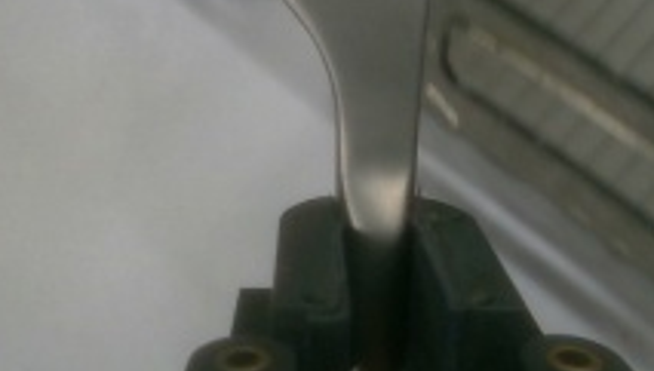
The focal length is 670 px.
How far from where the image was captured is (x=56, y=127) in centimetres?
24.2

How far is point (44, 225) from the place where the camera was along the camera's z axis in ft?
0.749

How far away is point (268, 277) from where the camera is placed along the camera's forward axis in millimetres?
214

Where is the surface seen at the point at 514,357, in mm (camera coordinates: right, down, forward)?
(20, 19, 72)

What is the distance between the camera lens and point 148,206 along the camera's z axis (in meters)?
0.227

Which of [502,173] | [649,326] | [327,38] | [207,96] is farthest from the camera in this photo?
[207,96]

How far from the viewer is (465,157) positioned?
222 mm

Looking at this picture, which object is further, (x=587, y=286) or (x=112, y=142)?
(x=112, y=142)

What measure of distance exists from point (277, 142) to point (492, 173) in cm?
7.3

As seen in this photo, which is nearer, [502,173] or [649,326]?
[649,326]

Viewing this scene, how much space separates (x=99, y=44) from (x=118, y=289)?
9.7cm

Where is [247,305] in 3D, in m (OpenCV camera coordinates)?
(-0.010, 0.016, 0.087)

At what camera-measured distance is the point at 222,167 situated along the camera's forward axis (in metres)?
0.230

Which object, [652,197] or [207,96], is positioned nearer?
[652,197]

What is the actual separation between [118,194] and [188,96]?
0.043 metres

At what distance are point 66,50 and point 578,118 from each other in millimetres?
187

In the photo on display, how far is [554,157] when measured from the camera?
190 millimetres

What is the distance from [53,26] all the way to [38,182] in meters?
0.066

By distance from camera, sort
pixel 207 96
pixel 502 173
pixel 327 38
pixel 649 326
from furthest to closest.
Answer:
1. pixel 207 96
2. pixel 502 173
3. pixel 649 326
4. pixel 327 38

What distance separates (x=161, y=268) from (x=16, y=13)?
125mm

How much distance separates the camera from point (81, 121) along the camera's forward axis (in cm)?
24.2

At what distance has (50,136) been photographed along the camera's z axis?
0.789 feet

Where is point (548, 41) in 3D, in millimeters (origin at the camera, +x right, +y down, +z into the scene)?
(76, -50, 234)
